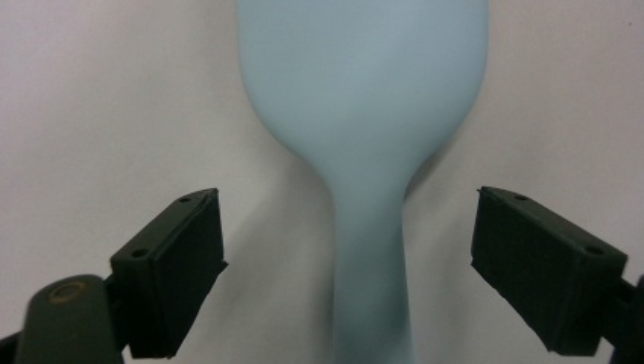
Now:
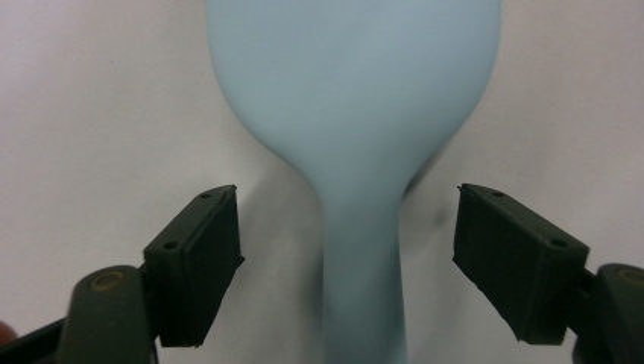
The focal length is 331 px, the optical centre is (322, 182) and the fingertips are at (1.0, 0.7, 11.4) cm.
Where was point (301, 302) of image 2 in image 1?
[311, 303]
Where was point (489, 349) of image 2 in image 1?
[498, 346]
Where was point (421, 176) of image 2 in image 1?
[424, 177]
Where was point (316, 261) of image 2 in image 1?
[328, 264]
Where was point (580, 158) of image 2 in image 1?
[573, 163]
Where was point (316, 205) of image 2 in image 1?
[327, 206]
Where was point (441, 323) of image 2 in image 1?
[448, 319]
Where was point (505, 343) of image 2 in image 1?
[518, 342]
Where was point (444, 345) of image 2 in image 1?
[451, 341]
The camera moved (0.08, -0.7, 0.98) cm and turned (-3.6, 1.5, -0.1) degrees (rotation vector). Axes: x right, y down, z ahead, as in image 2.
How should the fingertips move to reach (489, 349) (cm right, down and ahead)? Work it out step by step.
Same point in image 1: (498, 346)
Lens distortion: small
With the camera's turn undone = (498, 346) rotated by (3.6, -1.5, 0.1) degrees = (482, 319)
Shift in y = 319 - 349 = -30 px
Pixels from centre = 319 - 182 = 137 px
Depth = (focal length * move down - pixels from centre * move ahead) / shift = (331 * (-0.7) - 137 * 0.98) / (-30) = (-231.7 - 134.26) / (-30) = -365.96 / (-30) = 12.2 cm
Right of the camera = (x - centre x) * depth / focal length = (489 - 322) * 12.2 / 331 = 6.2 cm
Down from the camera = (y - centre y) * depth / focal length = (349 - 182) * 12.2 / 331 = 6.2 cm
Offset = (right, down, depth) - fingertips = (6.2, 6.2, 12.2) - (1.0, 0.7, 11.4) = (5.2, 5.5, 0.8) cm
Would the fingertips close on that exact spot? no
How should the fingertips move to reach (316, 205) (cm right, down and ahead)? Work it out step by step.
Same point in image 1: (327, 206)
Lens distortion: small
With the camera's turn undone = (327, 206) rotated by (3.6, -1.5, 0.1) degrees = (318, 185)
Shift in y = 185 - 205 = -20 px
Pixels from centre = 185 - 182 = 3 px
Depth = (focal length * move down - pixels from centre * move ahead) / shift = (331 * (-0.7) - 3 * 0.98) / (-20) = (-231.7 - 2.94) / (-20) = -234.64 / (-20) = 11.7 cm
Right of the camera = (x - centre x) * depth / focal length = (316 - 322) * 11.7 / 331 = -0.2 cm
Down from the camera = (y - centre y) * depth / focal length = (205 - 182) * 11.7 / 331 = 0.8 cm
Offset = (right, down, depth) - fingertips = (-0.2, 0.8, 11.7) - (1.0, 0.7, 11.4) = (-1.2, 0.1, 0.3) cm
Would the fingertips close on that exact spot? yes
